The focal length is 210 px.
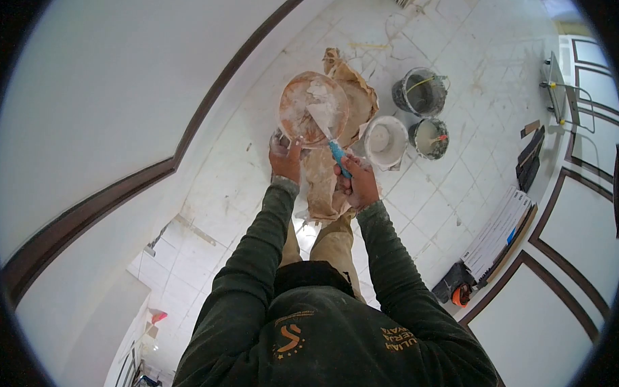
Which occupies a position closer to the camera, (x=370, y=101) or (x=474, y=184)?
(x=370, y=101)

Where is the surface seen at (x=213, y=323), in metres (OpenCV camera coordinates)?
(-0.135, 0.182, 0.230)

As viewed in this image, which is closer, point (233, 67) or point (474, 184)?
point (233, 67)

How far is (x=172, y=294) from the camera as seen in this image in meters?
1.462

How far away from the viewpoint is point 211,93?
1.872 ft

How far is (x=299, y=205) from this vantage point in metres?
1.228

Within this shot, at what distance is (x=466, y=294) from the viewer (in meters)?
1.357

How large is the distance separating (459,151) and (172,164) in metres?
1.622

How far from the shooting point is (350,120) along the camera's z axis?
711 mm

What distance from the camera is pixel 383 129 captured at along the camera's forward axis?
1113 mm

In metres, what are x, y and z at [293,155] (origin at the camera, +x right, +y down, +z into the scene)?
(-0.032, -0.076, 0.410)

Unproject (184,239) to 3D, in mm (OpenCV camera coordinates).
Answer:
(-876, 322, 1262)

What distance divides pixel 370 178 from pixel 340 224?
707 mm

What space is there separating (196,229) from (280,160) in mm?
1124

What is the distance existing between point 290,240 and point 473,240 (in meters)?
1.729

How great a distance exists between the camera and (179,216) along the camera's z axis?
1.200m

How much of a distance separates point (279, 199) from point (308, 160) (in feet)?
1.872

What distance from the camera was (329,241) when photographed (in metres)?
0.835

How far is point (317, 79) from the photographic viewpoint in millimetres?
432

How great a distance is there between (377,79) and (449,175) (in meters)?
0.807
